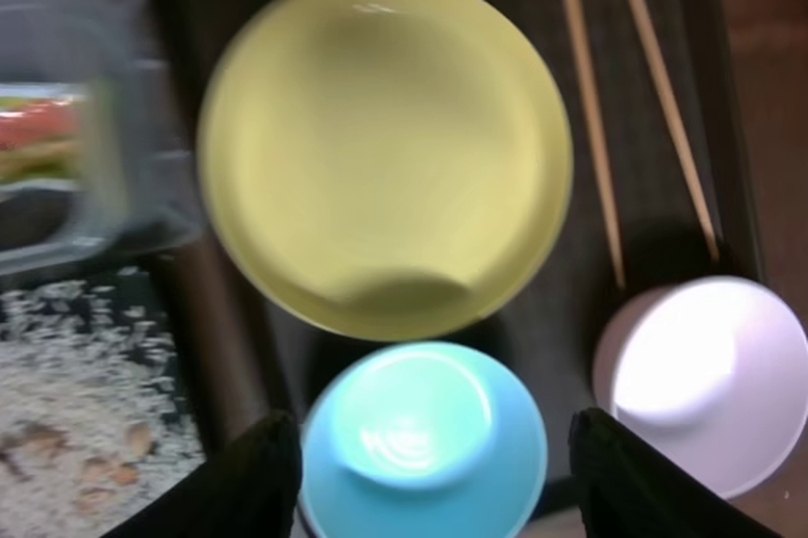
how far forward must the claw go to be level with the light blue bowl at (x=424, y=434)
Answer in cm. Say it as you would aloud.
fourteen centimetres
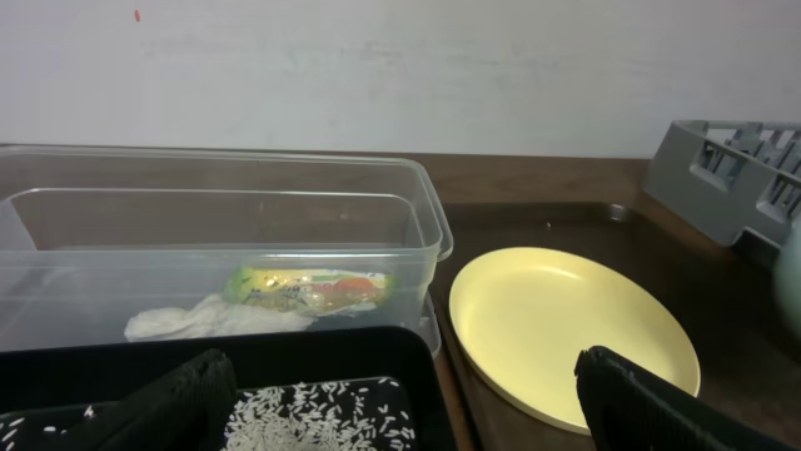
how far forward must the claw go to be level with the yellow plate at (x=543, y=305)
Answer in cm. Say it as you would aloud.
twenty-one centimetres
